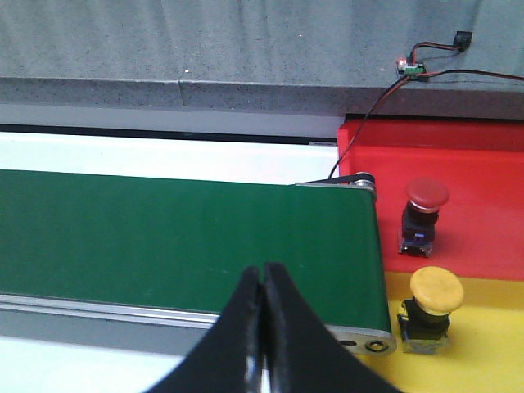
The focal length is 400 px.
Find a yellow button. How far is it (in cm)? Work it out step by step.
Position in the image: (437, 290)
Endpoints: (426, 266), (448, 312)
Size in the image = sqrt((448 - 426)^2 + (312 - 266)^2) = 51 px
Real size ≈ 3.6 cm
Distance from the camera = focal length * real size / size in the image = 400 * 3.6 / 51 = 28.2 cm
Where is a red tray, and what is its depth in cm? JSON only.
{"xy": [476, 157], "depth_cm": 53.3}
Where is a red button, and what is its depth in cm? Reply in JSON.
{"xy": [428, 192], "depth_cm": 37.6}
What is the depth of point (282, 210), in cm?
37.8
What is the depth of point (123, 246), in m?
0.35
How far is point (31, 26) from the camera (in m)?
0.70
